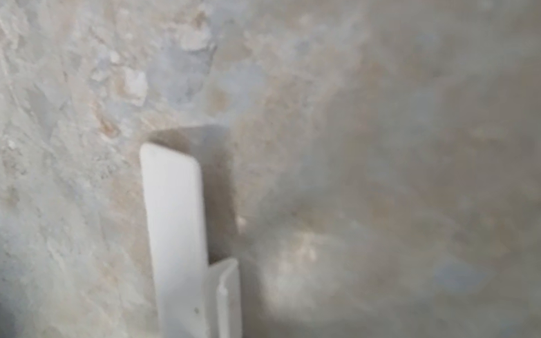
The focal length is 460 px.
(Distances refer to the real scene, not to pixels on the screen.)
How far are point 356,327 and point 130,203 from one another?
5.0 cm

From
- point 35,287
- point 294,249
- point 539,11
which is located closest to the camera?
point 539,11

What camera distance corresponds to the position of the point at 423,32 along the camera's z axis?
66mm

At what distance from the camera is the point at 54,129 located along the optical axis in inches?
3.91

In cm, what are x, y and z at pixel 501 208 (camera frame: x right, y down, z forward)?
(3.0, 0.5, 7.1)

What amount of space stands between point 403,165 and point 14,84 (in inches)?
3.37

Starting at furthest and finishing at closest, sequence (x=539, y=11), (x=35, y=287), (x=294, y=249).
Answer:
(x=35, y=287) → (x=294, y=249) → (x=539, y=11)

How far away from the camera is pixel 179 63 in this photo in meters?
0.08

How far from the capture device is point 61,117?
0.10 metres

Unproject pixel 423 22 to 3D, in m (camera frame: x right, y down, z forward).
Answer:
(0.020, -0.018, 0.065)

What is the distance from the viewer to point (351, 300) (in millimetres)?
84

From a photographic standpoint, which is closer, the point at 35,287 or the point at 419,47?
the point at 419,47

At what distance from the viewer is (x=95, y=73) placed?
3.52 inches

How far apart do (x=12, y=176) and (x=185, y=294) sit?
58 mm

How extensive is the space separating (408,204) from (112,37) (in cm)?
5.9

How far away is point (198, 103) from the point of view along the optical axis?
0.08 metres

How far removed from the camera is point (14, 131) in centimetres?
10.5

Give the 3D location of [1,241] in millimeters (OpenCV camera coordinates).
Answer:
(-77, 19, 123)

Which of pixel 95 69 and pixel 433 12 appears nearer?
pixel 433 12

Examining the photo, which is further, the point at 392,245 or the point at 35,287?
the point at 35,287

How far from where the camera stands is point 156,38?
0.08 m
